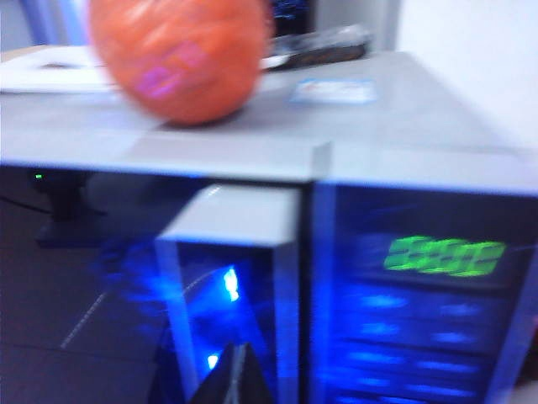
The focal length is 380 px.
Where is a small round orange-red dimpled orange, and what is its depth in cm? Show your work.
Position in the image: (183, 56)
Endpoints: (105, 62), (259, 62)
Size in the image = 259 - 105 = 154 px
Real size: about 6.0 cm
Depth = focal length * real size / size in the image = 380 * 6.0 / 154 = 14.8 cm
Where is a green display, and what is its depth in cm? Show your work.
Position in the image: (452, 257)
Endpoints: (388, 252), (498, 261)
Size in the image = sqrt((498 - 388)^2 + (261 - 252)^2) = 110 px
Real size: about 3.7 cm
Depth = focal length * real size / size in the image = 380 * 3.7 / 110 = 12.8 cm
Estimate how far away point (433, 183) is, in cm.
12.5
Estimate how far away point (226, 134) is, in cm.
16.6
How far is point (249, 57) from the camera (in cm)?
15.4
